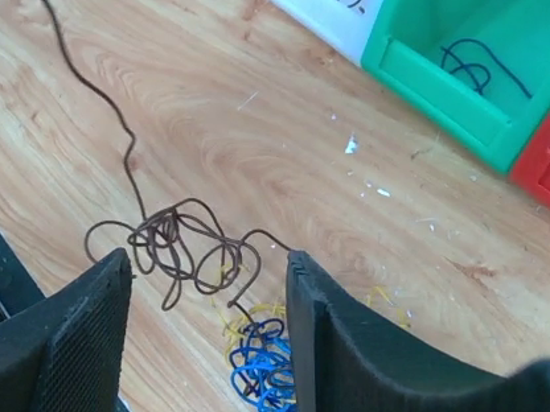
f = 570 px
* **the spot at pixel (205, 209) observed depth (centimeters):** 40.4
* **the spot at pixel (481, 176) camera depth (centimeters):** 35.4
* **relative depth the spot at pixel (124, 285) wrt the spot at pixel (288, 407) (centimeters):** -19.5
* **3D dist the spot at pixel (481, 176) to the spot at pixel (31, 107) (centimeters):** 39.1
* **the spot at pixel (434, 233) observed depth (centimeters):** 34.8
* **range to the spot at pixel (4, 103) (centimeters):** 52.4
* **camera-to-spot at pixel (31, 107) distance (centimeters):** 51.0
